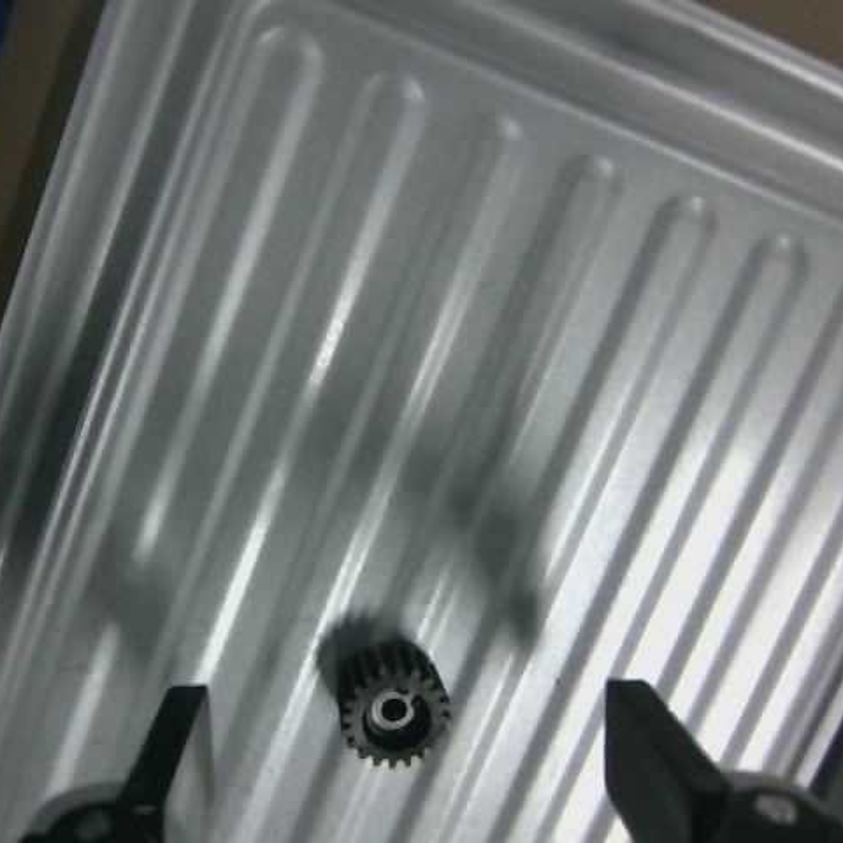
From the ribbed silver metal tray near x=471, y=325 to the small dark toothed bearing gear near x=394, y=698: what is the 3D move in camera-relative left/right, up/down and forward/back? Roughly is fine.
left 1 cm / down 7 cm / forward 0 cm
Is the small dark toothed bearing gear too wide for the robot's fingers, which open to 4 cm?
no
